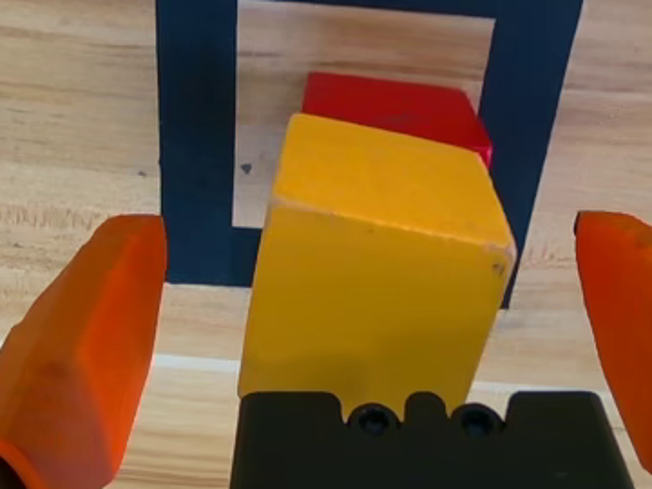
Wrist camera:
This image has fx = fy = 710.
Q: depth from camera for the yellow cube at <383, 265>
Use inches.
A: Roughly 4.3 inches.
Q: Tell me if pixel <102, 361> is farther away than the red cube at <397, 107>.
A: no
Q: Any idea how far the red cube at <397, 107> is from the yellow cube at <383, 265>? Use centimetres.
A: Roughly 6.3 centimetres.
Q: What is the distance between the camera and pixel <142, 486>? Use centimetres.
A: Estimated at 25.1 centimetres.
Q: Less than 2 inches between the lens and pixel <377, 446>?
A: no
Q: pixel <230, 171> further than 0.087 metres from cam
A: yes
